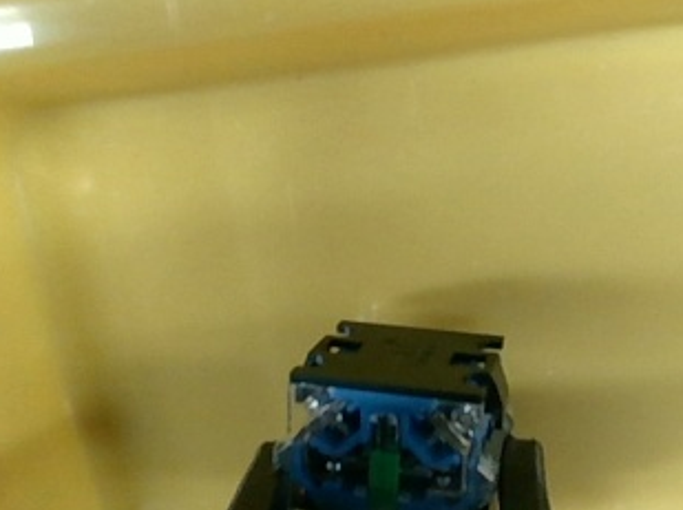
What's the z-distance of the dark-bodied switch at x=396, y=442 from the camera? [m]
0.139 m.
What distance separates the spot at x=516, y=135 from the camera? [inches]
6.4 in.
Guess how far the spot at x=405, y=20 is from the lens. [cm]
14.0 cm.
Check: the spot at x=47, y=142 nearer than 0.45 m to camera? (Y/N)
Y.
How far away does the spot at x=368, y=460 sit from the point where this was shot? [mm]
141 mm.
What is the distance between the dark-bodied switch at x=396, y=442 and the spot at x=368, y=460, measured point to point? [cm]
0.6 cm.
